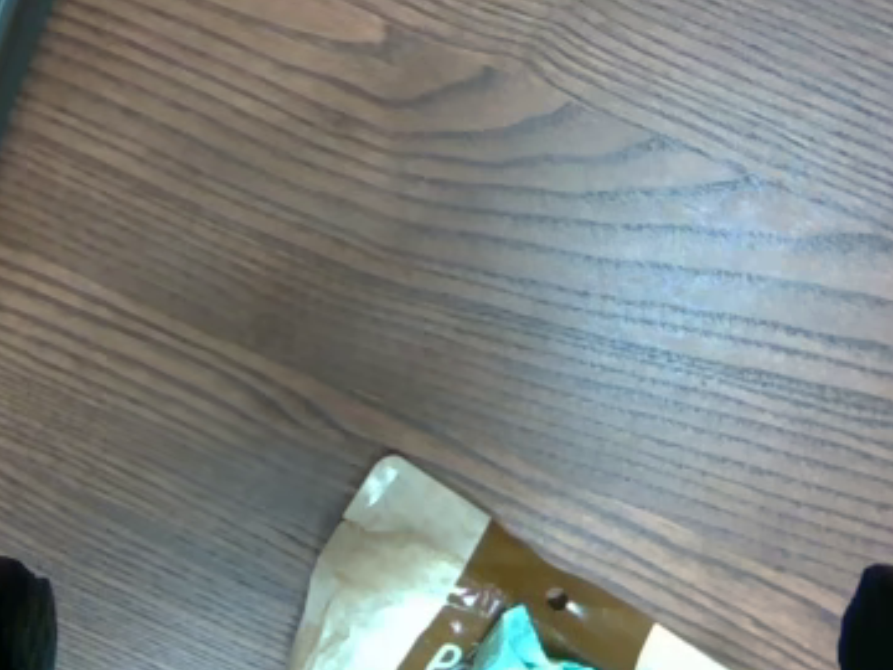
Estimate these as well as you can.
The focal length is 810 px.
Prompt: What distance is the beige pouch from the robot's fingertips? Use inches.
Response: Around 7.0 inches to the beige pouch.

